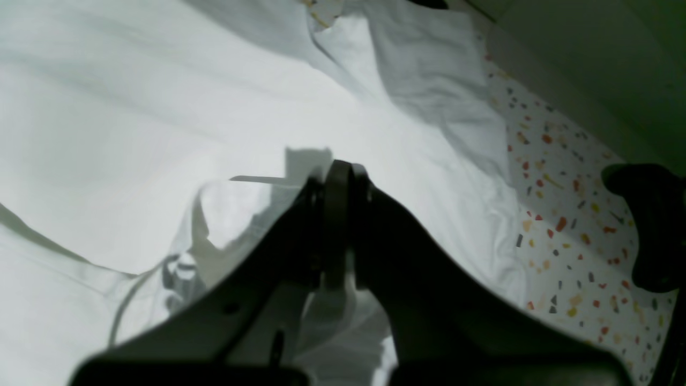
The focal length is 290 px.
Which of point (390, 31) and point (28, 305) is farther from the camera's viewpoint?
point (390, 31)

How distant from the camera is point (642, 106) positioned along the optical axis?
0.365 meters

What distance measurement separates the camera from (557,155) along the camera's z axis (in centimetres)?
33.5

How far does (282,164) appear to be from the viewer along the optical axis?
0.249 m

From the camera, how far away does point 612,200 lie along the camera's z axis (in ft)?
1.092

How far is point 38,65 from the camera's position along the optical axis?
0.211 metres

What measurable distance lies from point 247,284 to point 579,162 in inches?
16.14

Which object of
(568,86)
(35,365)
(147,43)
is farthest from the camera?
(568,86)

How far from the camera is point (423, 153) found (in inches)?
11.38

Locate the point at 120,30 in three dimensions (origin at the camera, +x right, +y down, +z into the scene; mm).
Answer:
(-184, -134, 239)

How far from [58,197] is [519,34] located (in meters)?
0.507

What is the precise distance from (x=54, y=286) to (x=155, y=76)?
16.6 cm

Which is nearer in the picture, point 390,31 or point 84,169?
point 84,169

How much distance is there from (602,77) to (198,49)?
47.0 centimetres

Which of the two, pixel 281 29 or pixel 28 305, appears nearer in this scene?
pixel 28 305

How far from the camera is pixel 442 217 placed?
10.70 inches

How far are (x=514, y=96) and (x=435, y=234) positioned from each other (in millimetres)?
211

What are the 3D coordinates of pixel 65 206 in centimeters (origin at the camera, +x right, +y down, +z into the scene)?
(-18.3, 0.9, 19.1)

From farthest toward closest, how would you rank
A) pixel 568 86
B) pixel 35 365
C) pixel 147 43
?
pixel 568 86, pixel 147 43, pixel 35 365

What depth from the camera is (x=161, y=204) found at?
0.210 m

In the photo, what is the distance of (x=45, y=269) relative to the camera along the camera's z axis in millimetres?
178

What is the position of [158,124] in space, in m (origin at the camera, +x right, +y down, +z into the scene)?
(-0.144, -0.054, 0.227)

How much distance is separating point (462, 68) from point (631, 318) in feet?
1.030
